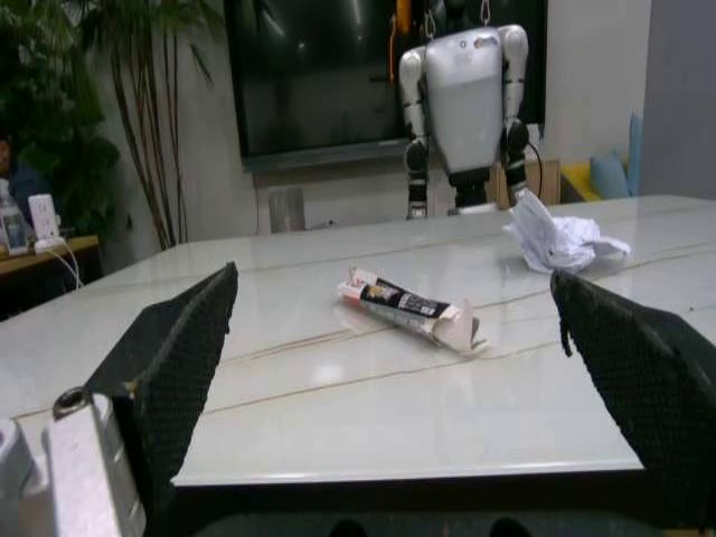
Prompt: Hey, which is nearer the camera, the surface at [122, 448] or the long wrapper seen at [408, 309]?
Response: It looks like the surface at [122, 448] is nearer.

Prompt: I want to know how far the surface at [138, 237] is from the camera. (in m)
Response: Roughly 2.70 m from the viewpoint.

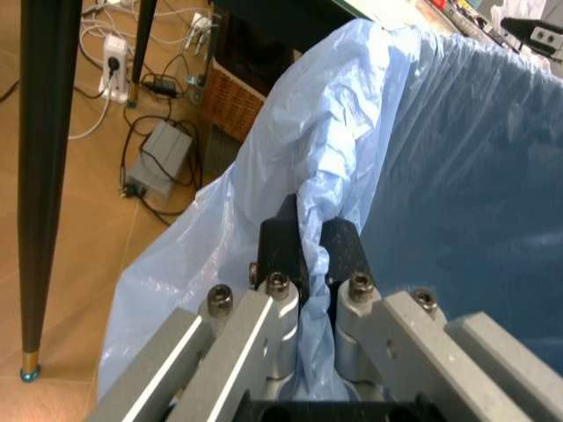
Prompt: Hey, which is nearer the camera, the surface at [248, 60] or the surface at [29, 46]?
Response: It looks like the surface at [29, 46] is nearer.

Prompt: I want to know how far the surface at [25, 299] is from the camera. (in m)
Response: Roughly 0.48 m from the viewpoint.

